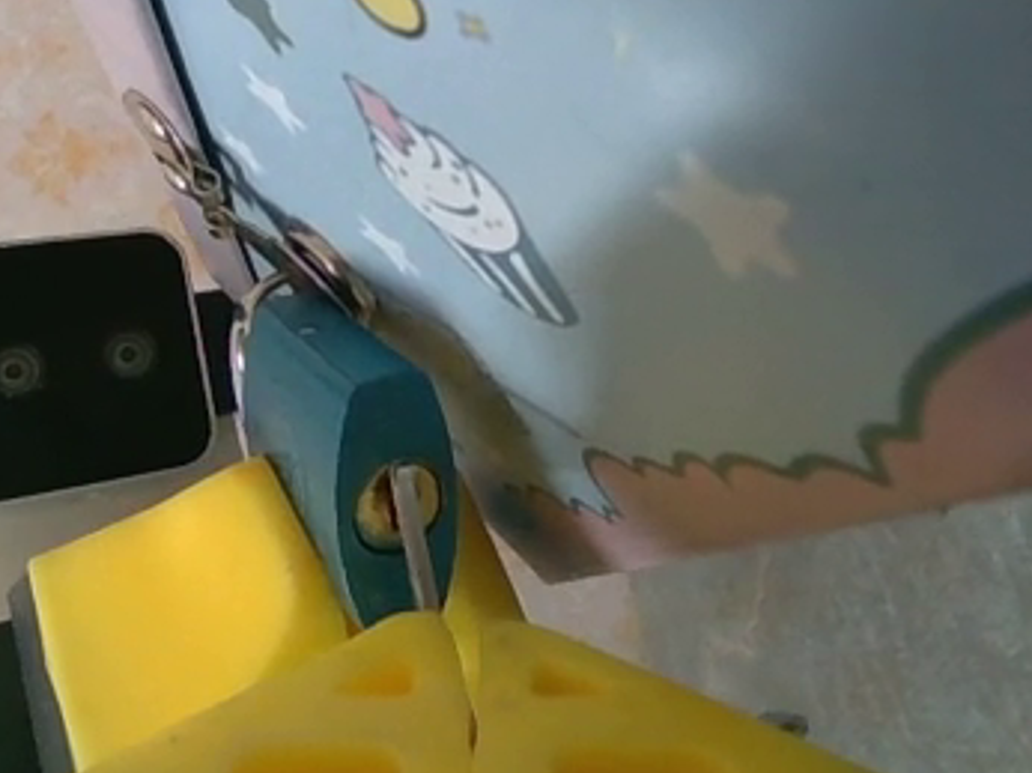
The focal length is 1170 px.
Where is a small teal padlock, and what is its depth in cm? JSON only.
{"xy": [341, 413], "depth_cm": 9.5}
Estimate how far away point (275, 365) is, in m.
0.110
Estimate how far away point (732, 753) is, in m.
0.070
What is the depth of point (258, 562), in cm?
10.7
